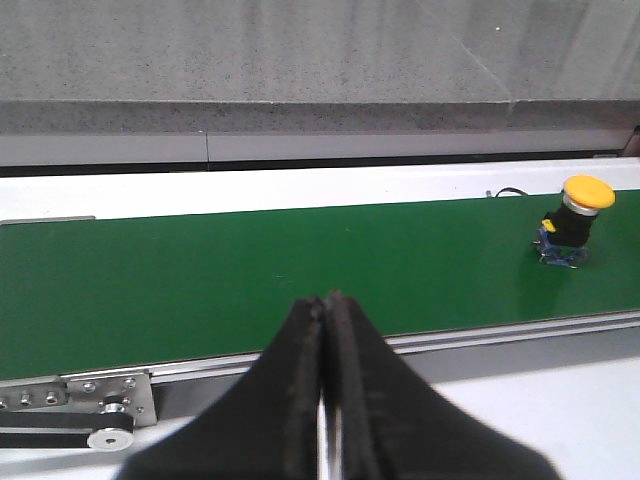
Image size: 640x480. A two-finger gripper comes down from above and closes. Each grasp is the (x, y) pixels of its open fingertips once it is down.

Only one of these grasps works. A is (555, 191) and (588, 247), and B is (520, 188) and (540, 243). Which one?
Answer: A

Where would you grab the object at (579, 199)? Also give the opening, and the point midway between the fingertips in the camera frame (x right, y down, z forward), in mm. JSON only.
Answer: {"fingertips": [[539, 203], [610, 234]], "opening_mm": 59, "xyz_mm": [213, 1, 416]}

